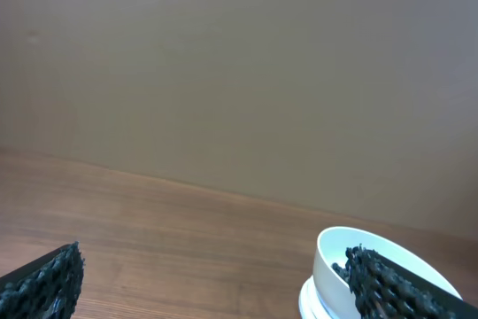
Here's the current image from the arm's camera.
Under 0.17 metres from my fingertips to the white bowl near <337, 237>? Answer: No
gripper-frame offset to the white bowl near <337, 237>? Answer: Right by 0.164 metres, down by 0.208 metres and forward by 0.249 metres
